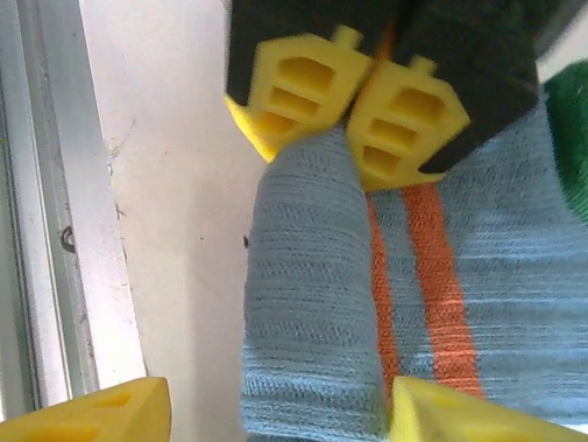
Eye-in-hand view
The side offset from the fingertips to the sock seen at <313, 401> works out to 0.7 cm to the right.
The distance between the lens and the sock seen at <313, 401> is 9.3 cm.
